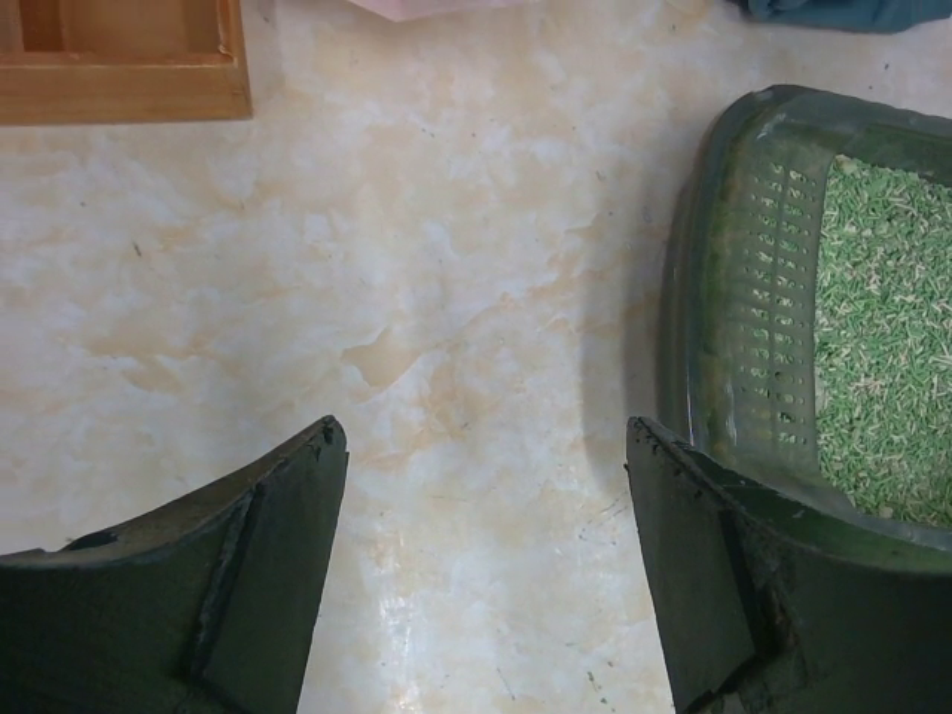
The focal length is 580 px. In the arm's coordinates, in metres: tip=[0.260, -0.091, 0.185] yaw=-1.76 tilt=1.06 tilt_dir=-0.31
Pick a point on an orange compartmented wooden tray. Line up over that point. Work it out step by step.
Orange compartmented wooden tray: at (81, 60)
Where the gripper would land: (423, 448)
Error right in the picture ≈ -0.159 m
Error up in the picture ≈ 0.165 m
Picture right, in the arm's axes = (cos(yaw), sin(yaw)) = (cos(-1.76), sin(-1.76)) = (-0.188, -0.982)
Picture up, in the arm's axes = (-sin(yaw), cos(yaw)) = (0.982, -0.188)
Move = error right × picture right + error up × picture up = -0.159 × (-0.188, -0.982) + 0.165 × (0.982, -0.188) = (0.192, 0.125) m
New position = tip + move = (0.260, -0.091) + (0.192, 0.125) = (0.452, 0.034) m
Length of the move = √(0.192² + 0.125²) = 0.229 m
Already lined up (within 0.02 m)? 0.229 ≥ 0.02, so no
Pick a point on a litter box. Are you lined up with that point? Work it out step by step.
Litter box: at (735, 360)
Where the gripper would land: (423, 448)
Error right in the picture ≈ 0.145 m
Error up in the picture ≈ 0.041 m
Picture right, in the arm's axes = (cos(yaw), sin(yaw)) = (cos(-1.76), sin(-1.76)) = (-0.188, -0.982)
Picture up, in the arm's axes = (-sin(yaw), cos(yaw)) = (0.982, -0.188)
Move = error right × picture right + error up × picture up = 0.145 × (-0.188, -0.982) + 0.041 × (0.982, -0.188) = (0.013, -0.150) m
New position = tip + move = (0.260, -0.091) + (0.013, -0.150) = (0.273, -0.241) m
Length of the move = √(0.013² + (-0.150)²) = 0.151 m
Lined up (within 0.02 m)? 0.151 ≥ 0.02, so no
